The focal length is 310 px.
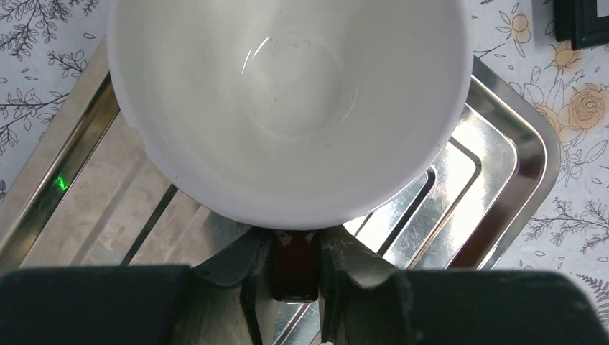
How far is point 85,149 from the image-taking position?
16.7 centimetres

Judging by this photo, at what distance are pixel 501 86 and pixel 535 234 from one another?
4.14 inches

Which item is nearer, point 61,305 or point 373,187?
point 61,305

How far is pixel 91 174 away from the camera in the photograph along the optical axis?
170 millimetres

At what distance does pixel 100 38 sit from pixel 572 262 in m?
0.332

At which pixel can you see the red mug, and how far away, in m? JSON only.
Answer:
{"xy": [296, 269], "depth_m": 0.112}

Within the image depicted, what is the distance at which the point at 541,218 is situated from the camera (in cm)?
21.0

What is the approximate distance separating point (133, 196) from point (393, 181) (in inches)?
5.70

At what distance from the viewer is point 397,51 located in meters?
0.128

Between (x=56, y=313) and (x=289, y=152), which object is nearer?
(x=56, y=313)

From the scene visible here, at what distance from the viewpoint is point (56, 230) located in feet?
0.564

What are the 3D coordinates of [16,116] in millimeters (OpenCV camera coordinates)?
(-152, -31, 161)

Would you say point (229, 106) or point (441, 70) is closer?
point (441, 70)

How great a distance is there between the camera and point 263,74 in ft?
0.515

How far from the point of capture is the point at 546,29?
18.9 centimetres

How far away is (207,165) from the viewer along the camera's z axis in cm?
11.4

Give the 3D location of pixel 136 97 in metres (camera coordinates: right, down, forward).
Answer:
(-0.057, -0.026, 0.103)
